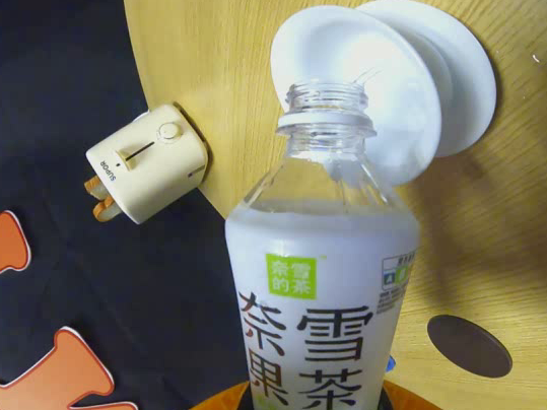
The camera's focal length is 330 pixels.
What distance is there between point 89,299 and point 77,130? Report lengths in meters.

Around 0.431 meters.

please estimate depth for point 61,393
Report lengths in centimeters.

Maybe 45.4 centimeters.

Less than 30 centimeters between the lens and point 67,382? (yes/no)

No.

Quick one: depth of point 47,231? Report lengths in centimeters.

The camera is 56.8 centimeters from point 47,231.

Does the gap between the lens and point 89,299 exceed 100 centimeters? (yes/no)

No.

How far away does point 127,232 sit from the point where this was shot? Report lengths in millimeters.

About 629 millimeters from the camera.

